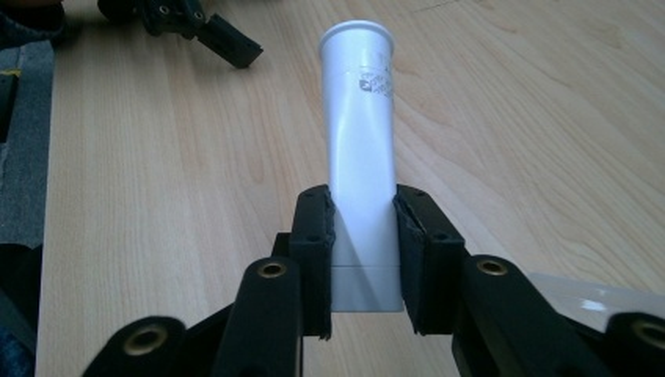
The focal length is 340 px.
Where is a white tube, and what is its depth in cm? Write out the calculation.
Pixel: (356, 43)
Edge pixels: (355, 21), (366, 309)
Apparent size = sqrt((366 - 355)**2 + (309 - 21)**2) = 288 px
Physical size ~ 7.4 cm
Depth = focal length * physical size / apparent size = 340 * 7.4 / 288 = 8.7 cm
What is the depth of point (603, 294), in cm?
17.2
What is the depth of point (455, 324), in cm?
7.1
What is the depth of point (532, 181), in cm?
20.5
